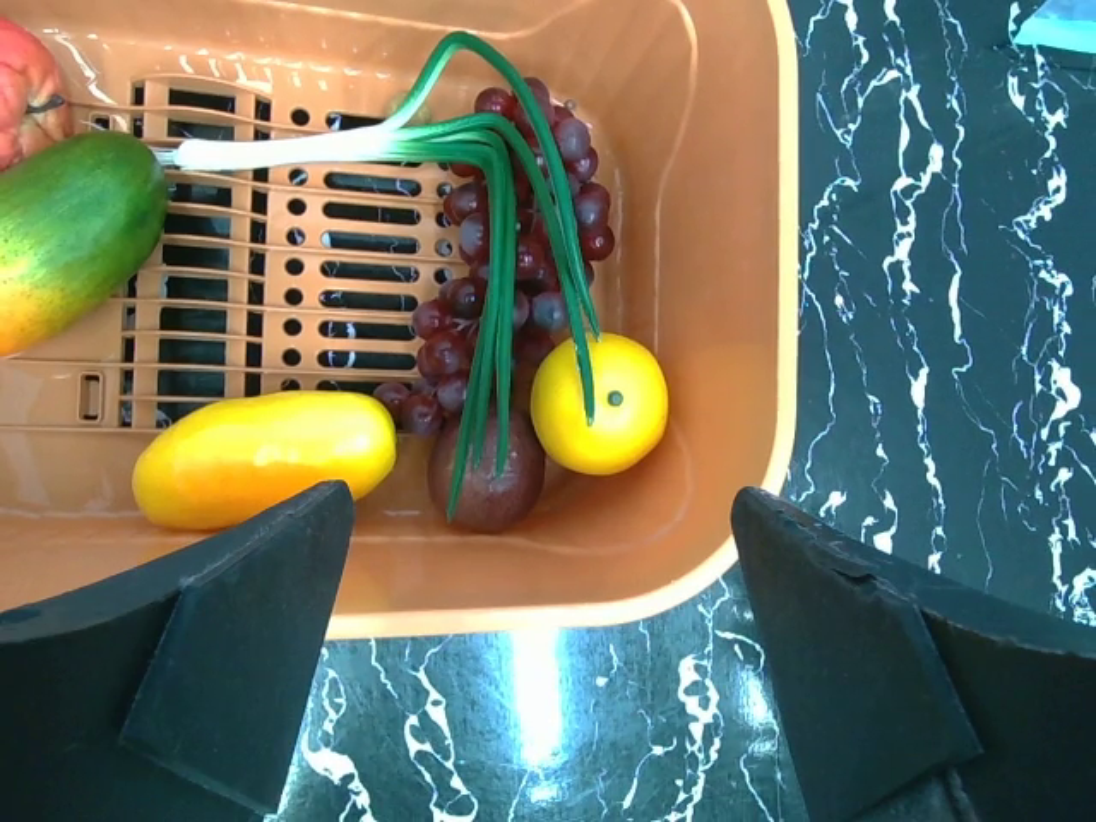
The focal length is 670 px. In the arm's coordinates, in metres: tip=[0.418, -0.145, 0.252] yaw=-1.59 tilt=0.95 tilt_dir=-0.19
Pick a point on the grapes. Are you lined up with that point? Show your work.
Grapes: pixel (591, 206)
Where the gripper would land if lowered vertically: (464, 480)
Error right in the picture ≈ 0.060 m
Error up in the picture ≈ 0.134 m
Picture right, in the arm's axes = (cos(yaw), sin(yaw)) = (cos(-1.59), sin(-1.59)) = (-0.019, -1.000)
Picture up, in the arm's axes = (-sin(yaw), cos(yaw)) = (1.000, -0.019)
Move = error right × picture right + error up × picture up = 0.060 × (-0.019, -1.000) + 0.134 × (1.000, -0.019) = (0.133, -0.063) m
Goal = tip + move = (0.418, -0.145) + (0.133, -0.063) = (0.551, -0.208) m
Distance to move = √(0.133² + (-0.063)²) = 0.147 m
Lined up (within 0.02 m)? 0.147 ≥ 0.02, so no
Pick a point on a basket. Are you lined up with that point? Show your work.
Basket: pixel (720, 257)
Where the gripper would land if lowered vertically: (464, 480)
Error right in the picture ≈ 0.101 m
Error up in the picture ≈ 0.097 m
Picture right, in the arm's axes = (cos(yaw), sin(yaw)) = (cos(-1.59), sin(-1.59)) = (-0.019, -1.000)
Picture up, in the arm's axes = (-sin(yaw), cos(yaw)) = (1.000, -0.019)
Move = error right × picture right + error up × picture up = 0.101 × (-0.019, -1.000) + 0.097 × (1.000, -0.019) = (0.095, -0.103) m
Goal = tip + move = (0.418, -0.145) + (0.095, -0.103) = (0.513, -0.248) m
Distance to move = √(0.095² + (-0.103)²) = 0.140 m
Lined up (within 0.02 m)? 0.140 ≥ 0.02, so no
